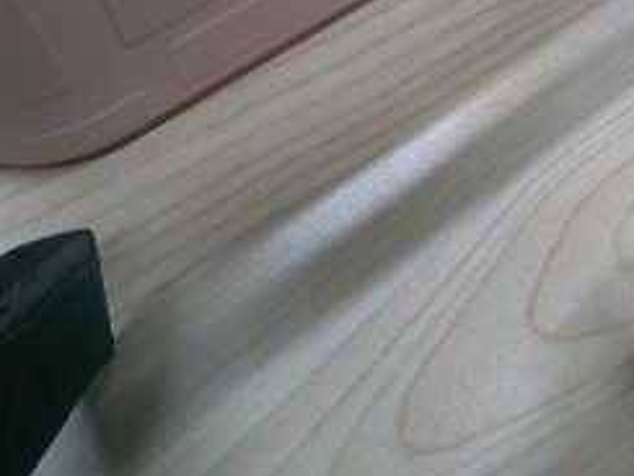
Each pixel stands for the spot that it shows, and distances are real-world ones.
the point at (x=627, y=91) distance from the point at (x=210, y=298) ... 9 centimeters
the point at (x=234, y=446)-the point at (x=428, y=3) closer to camera ... The point at (x=234, y=446)
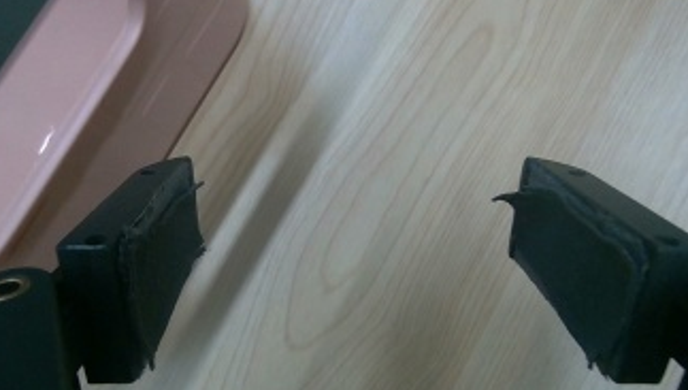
the point at (x=433, y=301) distance from the point at (x=384, y=45) ... 9 centimeters
the point at (x=329, y=107)-the point at (x=105, y=235) closer to camera ... The point at (x=105, y=235)
